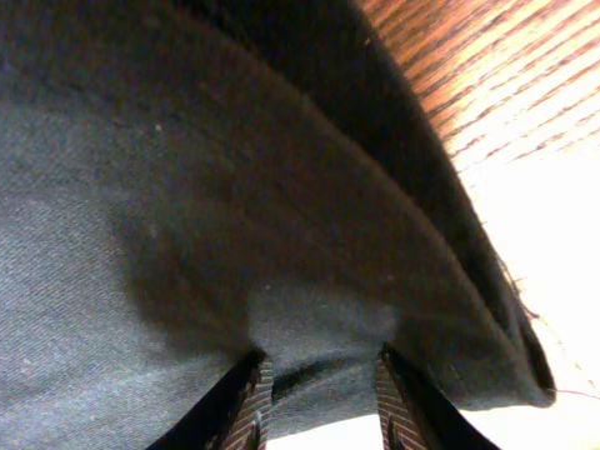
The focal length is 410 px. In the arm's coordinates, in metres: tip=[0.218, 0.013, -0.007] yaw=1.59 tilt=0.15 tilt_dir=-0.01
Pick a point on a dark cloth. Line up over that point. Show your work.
Dark cloth: pixel (198, 201)
Spot straight below the gripper: (323, 366)
Error right in the picture ~ -0.022 m
Error up in the picture ~ 0.045 m
Picture right, in the arm's axes = (cos(yaw), sin(yaw)) = (cos(1.59), sin(1.59)) = (-0.019, 1.000)
Picture up, in the arm's axes = (-sin(yaw), cos(yaw)) = (-1.000, -0.019)
Move = error right * picture right + error up * picture up = -0.022 * (-0.019, 1.000) + 0.045 * (-1.000, -0.019) = (-0.045, -0.023) m
Target = tip + move = (0.218, 0.013) + (-0.045, -0.023) = (0.173, -0.010) m
Distance to move = sqrt((-0.045)**2 + (-0.023)**2) = 0.051 m
Already lined up (within 0.02 m)? 0.051 >= 0.02, so no
